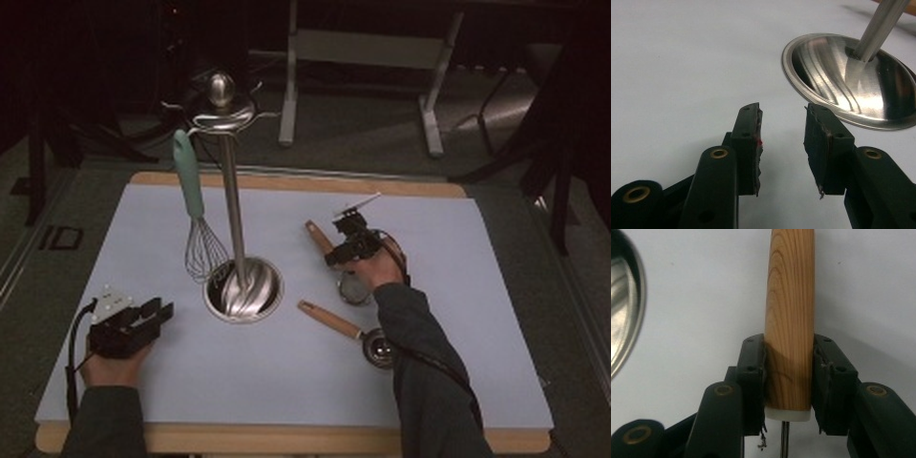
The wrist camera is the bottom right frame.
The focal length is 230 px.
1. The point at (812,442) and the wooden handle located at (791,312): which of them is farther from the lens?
Farther: the point at (812,442)
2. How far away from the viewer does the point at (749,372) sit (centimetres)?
Close to 7.4 centimetres.
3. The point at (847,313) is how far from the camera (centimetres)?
I'd estimate 12.8 centimetres.
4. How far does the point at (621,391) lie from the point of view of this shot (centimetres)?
Estimated at 14.6 centimetres.
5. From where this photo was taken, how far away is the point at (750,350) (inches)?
I'd say 3.5 inches.
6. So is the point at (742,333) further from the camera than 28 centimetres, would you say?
No.
